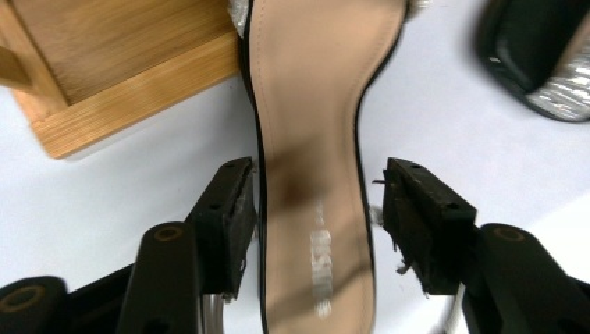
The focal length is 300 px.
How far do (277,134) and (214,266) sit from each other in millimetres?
79

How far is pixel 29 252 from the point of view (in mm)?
164

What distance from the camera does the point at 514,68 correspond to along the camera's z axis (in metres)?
0.177

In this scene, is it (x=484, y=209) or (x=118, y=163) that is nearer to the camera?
(x=118, y=163)

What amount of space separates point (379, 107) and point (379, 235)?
8.1cm

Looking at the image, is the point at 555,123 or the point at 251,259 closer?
the point at 251,259

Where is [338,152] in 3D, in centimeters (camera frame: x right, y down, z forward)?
(2.1, -0.7, 14.6)

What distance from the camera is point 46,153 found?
161 millimetres

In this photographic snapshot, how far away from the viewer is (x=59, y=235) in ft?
0.543

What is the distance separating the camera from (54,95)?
15.1cm

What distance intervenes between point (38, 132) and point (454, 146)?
0.773 feet

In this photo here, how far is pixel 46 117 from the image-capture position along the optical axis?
15.0 cm

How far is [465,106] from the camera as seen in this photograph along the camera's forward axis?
194mm

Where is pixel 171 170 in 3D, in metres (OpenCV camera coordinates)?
(-0.070, 0.002, 0.172)

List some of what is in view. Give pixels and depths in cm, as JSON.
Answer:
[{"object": "three-tier bamboo shoe rack", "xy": [103, 63], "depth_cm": 15.9}]

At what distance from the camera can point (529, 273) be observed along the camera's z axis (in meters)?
0.058

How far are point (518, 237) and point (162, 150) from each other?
6.45 inches
